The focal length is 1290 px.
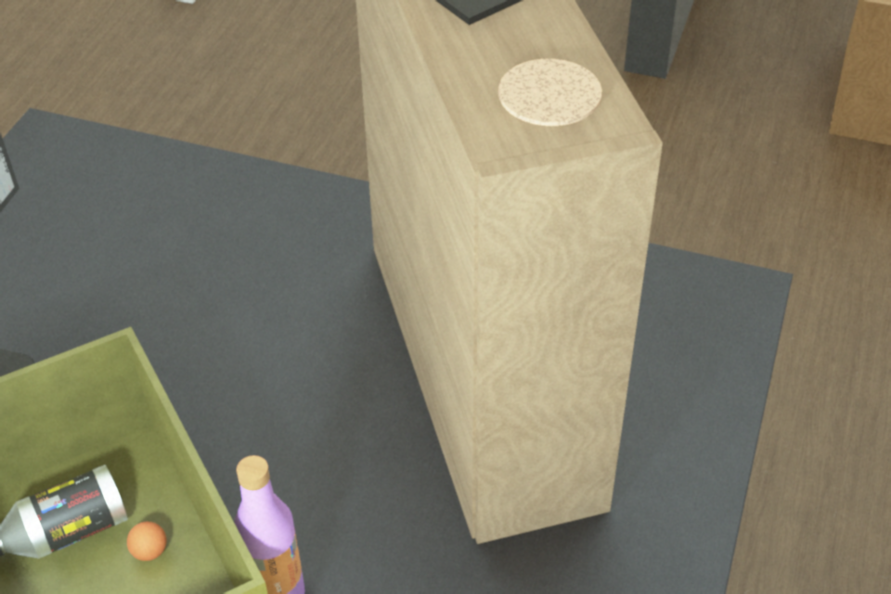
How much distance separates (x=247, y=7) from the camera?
364.6cm

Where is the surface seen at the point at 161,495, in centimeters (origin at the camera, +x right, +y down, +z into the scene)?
(-33.3, 23.2, 151.0)

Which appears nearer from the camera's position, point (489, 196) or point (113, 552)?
point (489, 196)

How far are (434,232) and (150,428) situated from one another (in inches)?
19.57

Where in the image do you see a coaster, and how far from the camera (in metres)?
(549, 92), 1.135 metres

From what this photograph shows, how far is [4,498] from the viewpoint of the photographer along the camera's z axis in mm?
1509

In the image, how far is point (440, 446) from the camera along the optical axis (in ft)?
5.108

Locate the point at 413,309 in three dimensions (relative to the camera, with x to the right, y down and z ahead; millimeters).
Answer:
(-38, 15, 1549)

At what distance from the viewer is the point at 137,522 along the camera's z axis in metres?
1.483

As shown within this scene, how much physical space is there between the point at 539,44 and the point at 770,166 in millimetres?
2087

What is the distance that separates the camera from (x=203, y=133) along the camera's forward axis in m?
3.266

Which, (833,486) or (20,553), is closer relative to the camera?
(20,553)

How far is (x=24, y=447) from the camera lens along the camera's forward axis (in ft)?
4.908

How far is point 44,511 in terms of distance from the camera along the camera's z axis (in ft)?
4.646

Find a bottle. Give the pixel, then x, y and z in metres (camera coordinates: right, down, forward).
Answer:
[267,529], at (-0.178, 0.233, 1.294)

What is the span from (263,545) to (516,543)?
311 mm

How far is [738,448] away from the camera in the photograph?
155.0 centimetres

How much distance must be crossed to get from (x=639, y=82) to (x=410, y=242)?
206.2 cm
